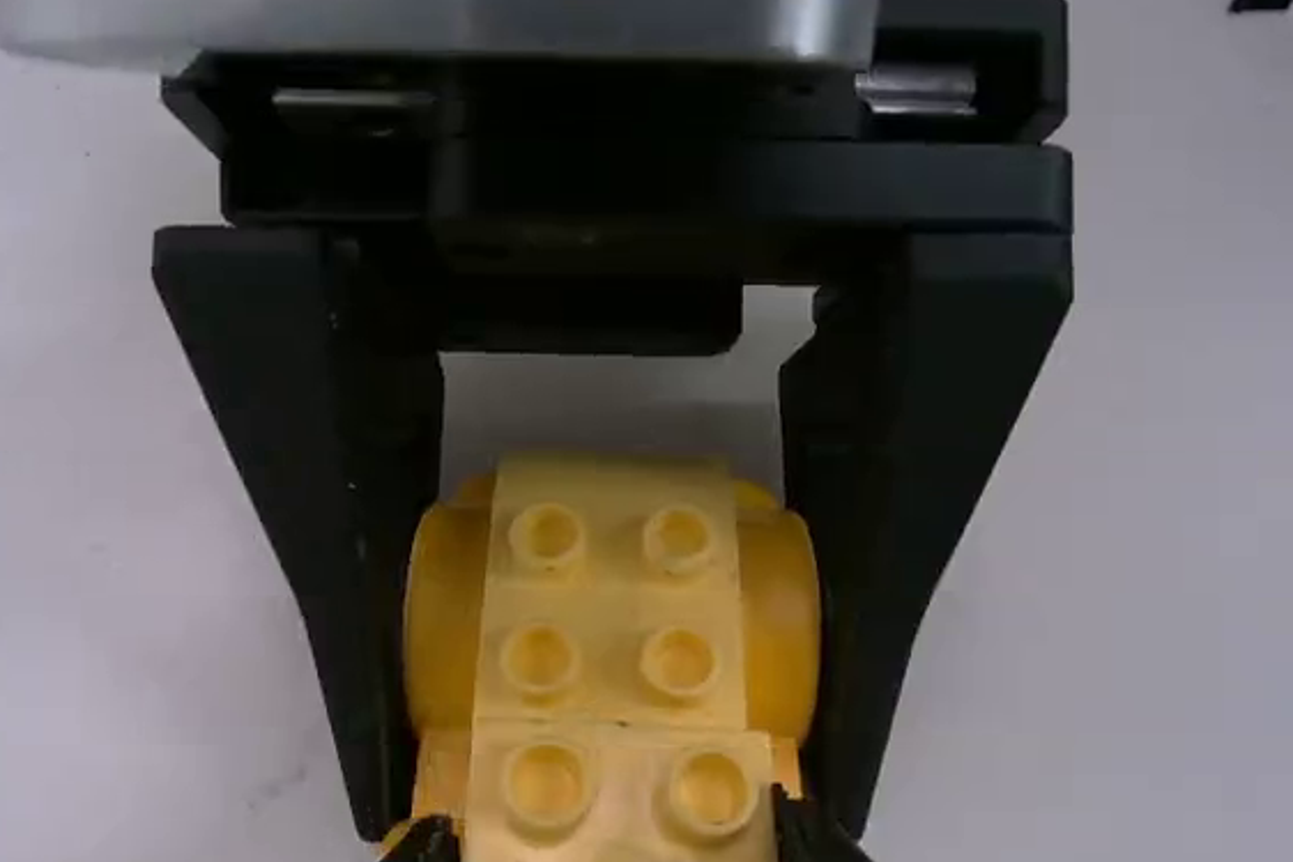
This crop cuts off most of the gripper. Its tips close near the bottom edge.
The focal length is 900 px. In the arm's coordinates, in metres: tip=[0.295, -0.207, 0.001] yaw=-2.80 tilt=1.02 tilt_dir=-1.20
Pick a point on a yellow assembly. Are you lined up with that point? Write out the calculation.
Yellow assembly: at (620, 734)
Where the gripper would land if it went straight down: (620, 858)
Offset right in the picture ~ 0.000 m
Offset up in the picture ~ 0.011 m
Picture right, in the arm's axes = (cos(yaw), sin(yaw)) = (cos(-2.80), sin(-2.80)) = (-0.942, -0.335)
Picture up, in the arm's axes = (-sin(yaw), cos(yaw)) = (0.335, -0.942)
Move = offset right * picture right + offset up * picture up = 0.000 * (-0.942, -0.335) + 0.011 * (0.335, -0.942) = (0.004, -0.010) m
Target = tip + move = (0.295, -0.207) + (0.004, -0.010) = (0.299, -0.217) m
Distance to move = sqrt(0.004**2 + (-0.010)**2) = 0.011 m
Lined up (within 0.02 m)? 0.011 < 0.02, so yes
